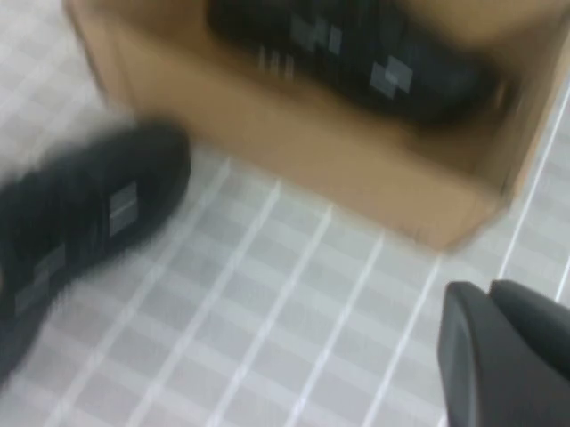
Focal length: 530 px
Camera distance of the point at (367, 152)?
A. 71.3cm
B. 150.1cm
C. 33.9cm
C. 33.9cm
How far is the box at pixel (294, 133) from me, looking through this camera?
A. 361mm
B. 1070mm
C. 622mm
A. 361mm
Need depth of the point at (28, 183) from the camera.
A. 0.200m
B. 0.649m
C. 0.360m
C. 0.360m
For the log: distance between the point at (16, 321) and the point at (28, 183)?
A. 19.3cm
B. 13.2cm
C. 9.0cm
C. 9.0cm
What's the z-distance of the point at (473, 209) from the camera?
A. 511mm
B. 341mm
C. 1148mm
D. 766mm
B. 341mm
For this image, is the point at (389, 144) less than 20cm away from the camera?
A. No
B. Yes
A. No
